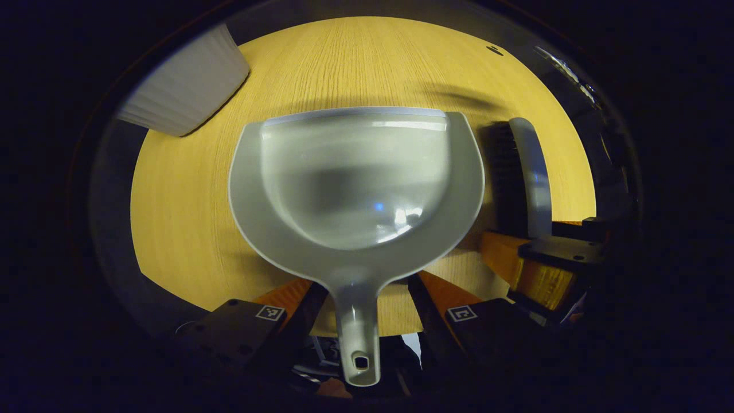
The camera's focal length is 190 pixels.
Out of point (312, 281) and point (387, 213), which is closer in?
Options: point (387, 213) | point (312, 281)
point (312, 281)
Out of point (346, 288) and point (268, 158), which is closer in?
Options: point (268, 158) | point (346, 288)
point (346, 288)
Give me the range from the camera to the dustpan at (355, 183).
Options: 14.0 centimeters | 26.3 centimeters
14.0 centimeters
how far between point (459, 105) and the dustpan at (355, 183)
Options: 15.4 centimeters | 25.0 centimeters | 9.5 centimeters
15.4 centimeters
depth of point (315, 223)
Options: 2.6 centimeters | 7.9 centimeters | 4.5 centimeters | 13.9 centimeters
13.9 centimeters
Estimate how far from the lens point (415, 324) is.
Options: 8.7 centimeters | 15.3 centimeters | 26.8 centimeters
15.3 centimeters
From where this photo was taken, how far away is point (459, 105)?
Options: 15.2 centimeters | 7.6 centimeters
15.2 centimeters
